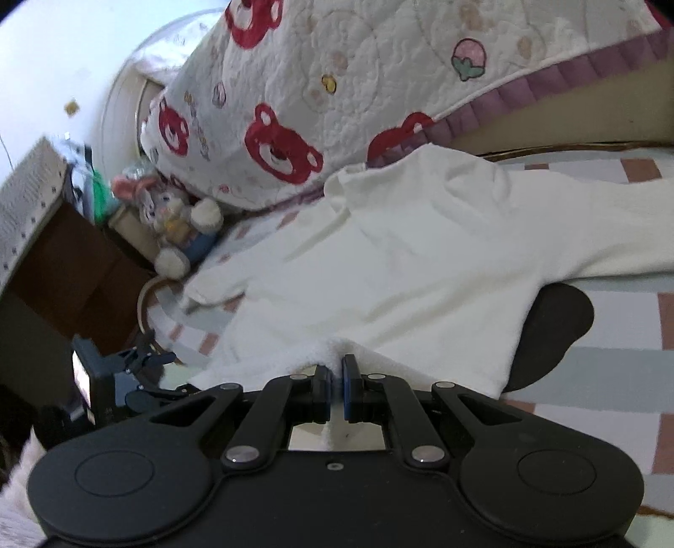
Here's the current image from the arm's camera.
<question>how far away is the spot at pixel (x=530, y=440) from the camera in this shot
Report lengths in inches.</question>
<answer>2.2 in</answer>
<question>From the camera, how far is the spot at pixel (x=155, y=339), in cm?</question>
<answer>81.7 cm</answer>
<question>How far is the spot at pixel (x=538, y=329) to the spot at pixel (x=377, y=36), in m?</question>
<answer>0.520 m</answer>
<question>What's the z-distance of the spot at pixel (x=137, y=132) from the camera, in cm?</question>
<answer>115.4 cm</answer>
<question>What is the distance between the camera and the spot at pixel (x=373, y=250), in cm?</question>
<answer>51.3 cm</answer>
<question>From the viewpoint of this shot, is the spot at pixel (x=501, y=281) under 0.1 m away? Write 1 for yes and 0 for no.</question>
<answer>0</answer>
